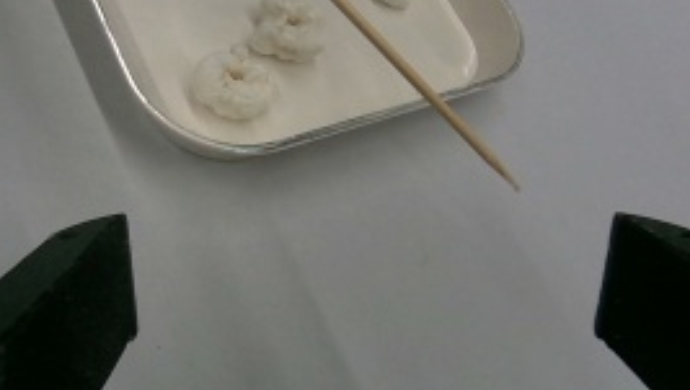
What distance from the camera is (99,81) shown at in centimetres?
15.6

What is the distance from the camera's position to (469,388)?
0.543ft

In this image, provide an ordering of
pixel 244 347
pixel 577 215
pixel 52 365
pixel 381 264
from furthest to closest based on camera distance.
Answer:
pixel 577 215
pixel 381 264
pixel 244 347
pixel 52 365

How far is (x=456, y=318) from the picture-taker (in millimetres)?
174

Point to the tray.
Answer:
(104, 34)

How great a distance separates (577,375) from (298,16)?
0.147 metres

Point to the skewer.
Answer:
(376,37)

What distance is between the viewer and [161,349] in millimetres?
133

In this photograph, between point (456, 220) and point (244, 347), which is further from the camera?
point (456, 220)

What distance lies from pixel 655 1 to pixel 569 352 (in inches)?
8.76

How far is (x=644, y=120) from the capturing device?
261 mm

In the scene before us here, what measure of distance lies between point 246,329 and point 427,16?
144 mm

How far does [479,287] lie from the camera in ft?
0.598

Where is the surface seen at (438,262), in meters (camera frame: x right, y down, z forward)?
(0.029, 0.021, 0.179)

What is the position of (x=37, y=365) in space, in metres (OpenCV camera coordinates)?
(-0.036, 0.020, 0.064)

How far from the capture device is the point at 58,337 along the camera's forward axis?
0.069 m

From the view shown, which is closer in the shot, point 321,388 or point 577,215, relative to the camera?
point 321,388

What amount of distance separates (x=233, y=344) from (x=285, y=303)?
18 mm

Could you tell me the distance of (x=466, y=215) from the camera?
193 millimetres
